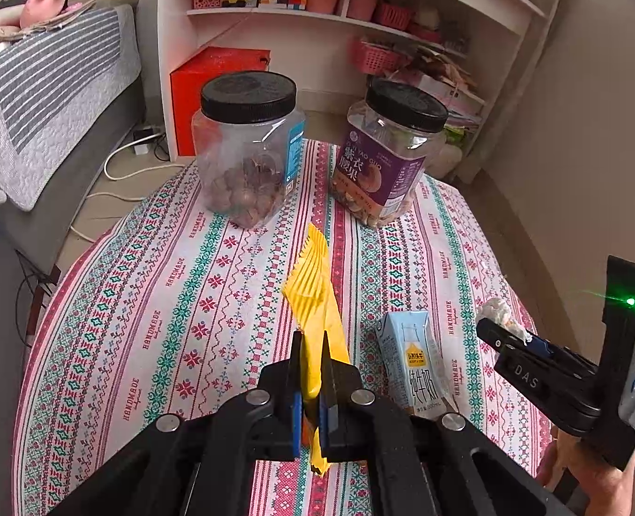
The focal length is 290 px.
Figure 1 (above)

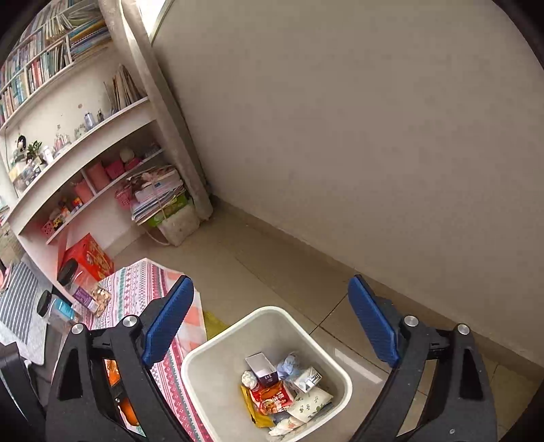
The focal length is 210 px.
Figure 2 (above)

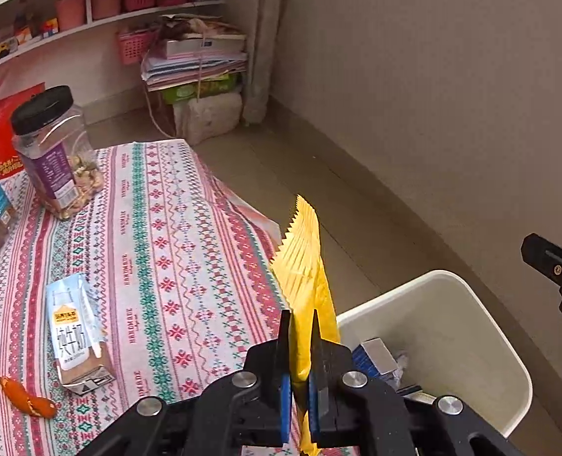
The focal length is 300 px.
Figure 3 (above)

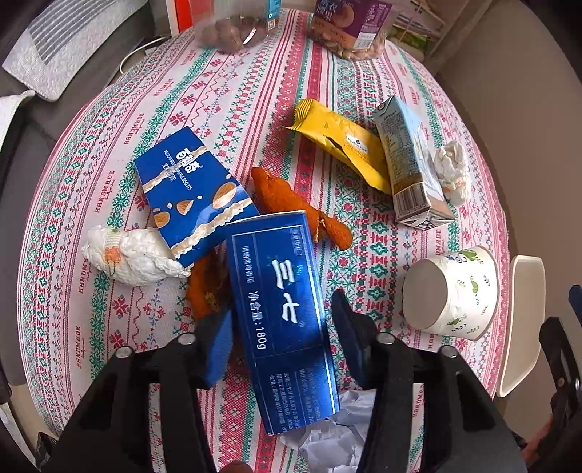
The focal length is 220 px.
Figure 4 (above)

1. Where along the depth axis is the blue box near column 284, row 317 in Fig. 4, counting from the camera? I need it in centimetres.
around 9.7 cm
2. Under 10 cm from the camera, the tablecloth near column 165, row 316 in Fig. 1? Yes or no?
no
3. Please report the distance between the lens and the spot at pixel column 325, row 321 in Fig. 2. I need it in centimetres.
around 53.3 cm
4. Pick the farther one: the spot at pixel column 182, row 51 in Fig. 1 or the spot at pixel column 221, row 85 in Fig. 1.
the spot at pixel column 182, row 51 in Fig. 1
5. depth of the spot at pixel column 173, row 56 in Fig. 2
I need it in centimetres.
around 59.4 cm
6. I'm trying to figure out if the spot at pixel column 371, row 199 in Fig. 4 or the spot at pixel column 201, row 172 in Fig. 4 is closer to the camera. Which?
the spot at pixel column 201, row 172 in Fig. 4
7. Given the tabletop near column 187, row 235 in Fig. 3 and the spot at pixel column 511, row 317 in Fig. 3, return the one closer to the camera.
the tabletop near column 187, row 235 in Fig. 3
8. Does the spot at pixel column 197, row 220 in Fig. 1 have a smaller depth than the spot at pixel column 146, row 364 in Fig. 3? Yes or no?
no
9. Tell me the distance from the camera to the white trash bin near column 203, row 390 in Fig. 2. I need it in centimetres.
around 26.6 cm
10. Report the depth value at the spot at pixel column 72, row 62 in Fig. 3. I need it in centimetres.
around 81.6 cm
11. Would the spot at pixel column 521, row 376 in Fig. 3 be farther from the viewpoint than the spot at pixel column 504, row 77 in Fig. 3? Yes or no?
no
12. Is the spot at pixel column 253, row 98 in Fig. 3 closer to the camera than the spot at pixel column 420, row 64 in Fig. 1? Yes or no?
no
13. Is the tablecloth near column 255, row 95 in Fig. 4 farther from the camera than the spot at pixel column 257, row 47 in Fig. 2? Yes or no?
no
